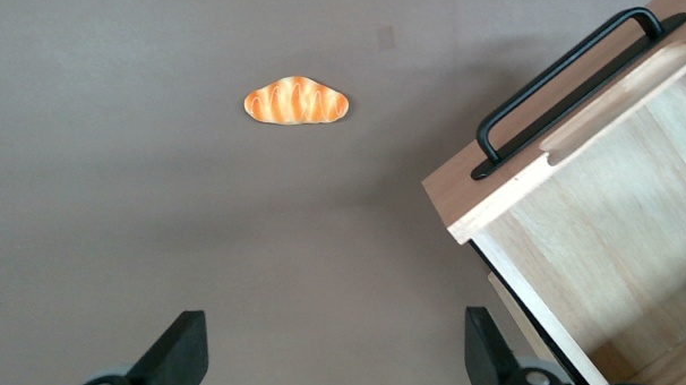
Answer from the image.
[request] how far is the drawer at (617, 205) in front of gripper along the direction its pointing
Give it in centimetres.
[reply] About 24.7 cm.
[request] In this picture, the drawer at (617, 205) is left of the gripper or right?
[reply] Right.
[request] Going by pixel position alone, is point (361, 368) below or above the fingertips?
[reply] Below.
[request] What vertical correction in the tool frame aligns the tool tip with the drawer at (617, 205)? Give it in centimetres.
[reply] 3.7 cm down.
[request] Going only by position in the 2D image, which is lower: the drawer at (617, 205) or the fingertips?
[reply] The fingertips.
